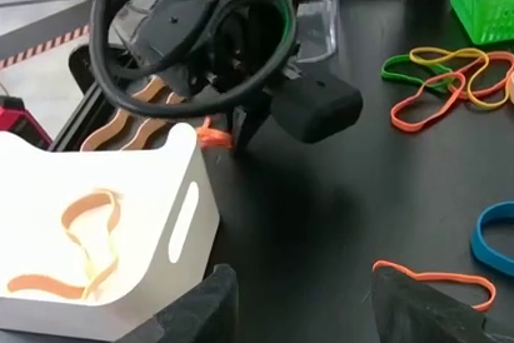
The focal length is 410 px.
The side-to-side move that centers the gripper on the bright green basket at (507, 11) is 20.5 cm right.
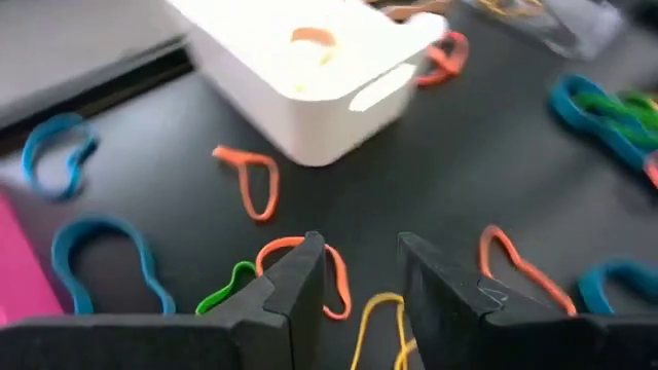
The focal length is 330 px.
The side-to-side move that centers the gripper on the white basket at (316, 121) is 2.1 cm left.
